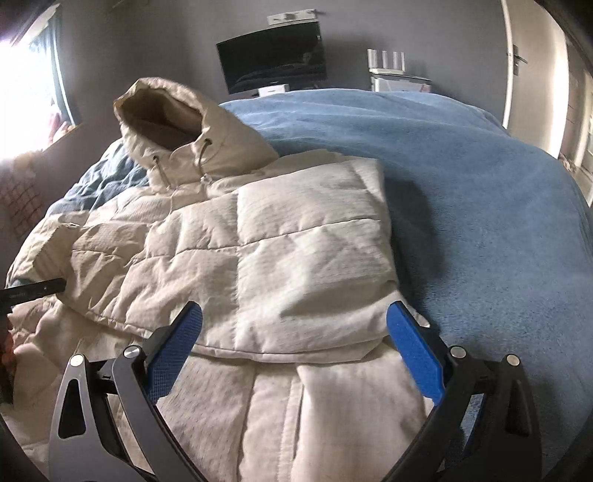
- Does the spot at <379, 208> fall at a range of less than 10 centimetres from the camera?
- nope
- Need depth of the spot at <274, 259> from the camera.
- about 18.3 centimetres
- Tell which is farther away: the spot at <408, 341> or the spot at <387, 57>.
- the spot at <387, 57>
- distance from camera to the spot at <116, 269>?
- about 20.7 centimetres
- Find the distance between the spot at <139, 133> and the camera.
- about 32.0 centimetres
